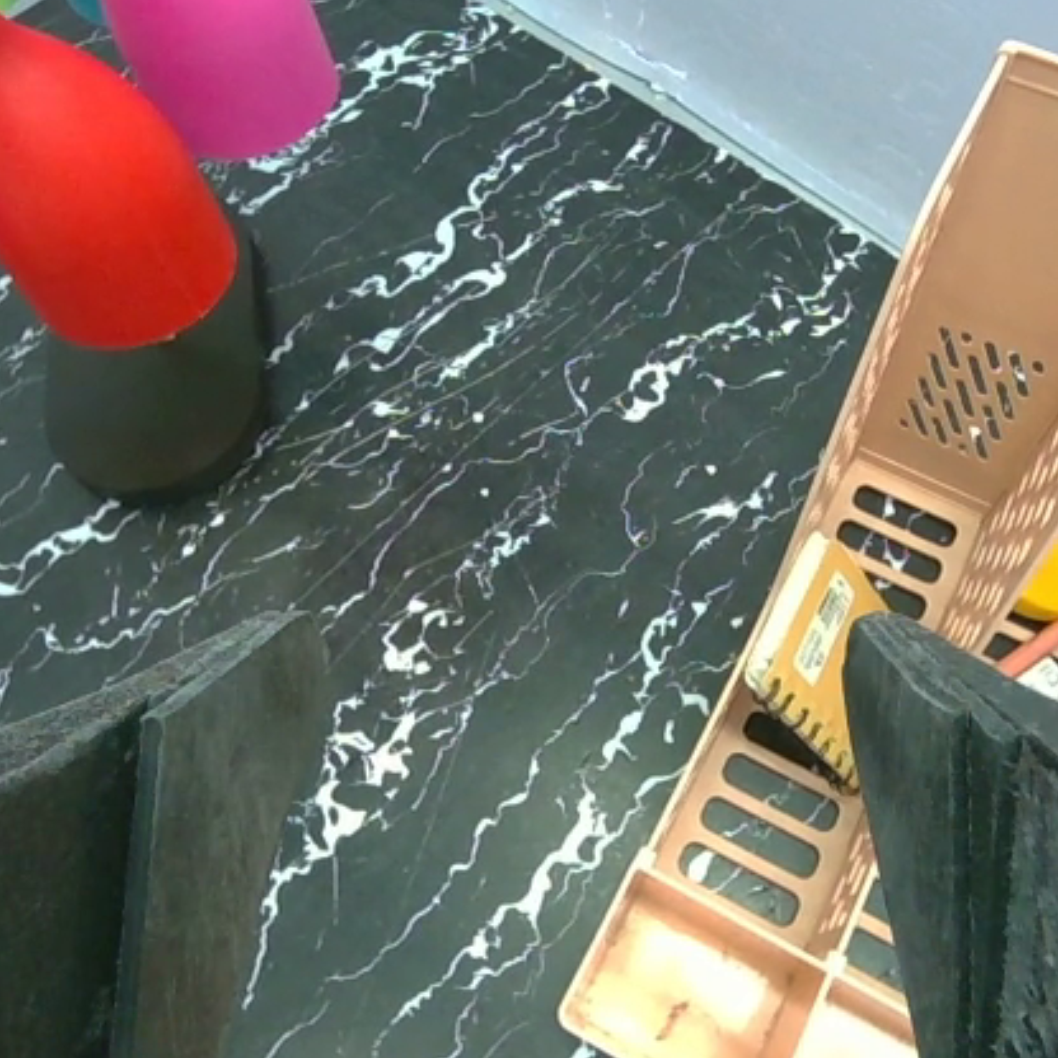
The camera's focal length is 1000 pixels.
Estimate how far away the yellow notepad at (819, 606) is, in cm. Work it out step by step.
Physical size ~ 8.6 cm
Endpoints: (800, 733), (830, 539)
Size in pixels = sqrt((830 - 800)**2 + (733 - 539)**2) = 196 px
Distance = focal length * physical size / size in pixels = 1000 * 8.6 / 196 = 43.9 cm
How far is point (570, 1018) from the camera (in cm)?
40.1
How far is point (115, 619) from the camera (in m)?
0.522
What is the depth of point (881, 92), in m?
0.586
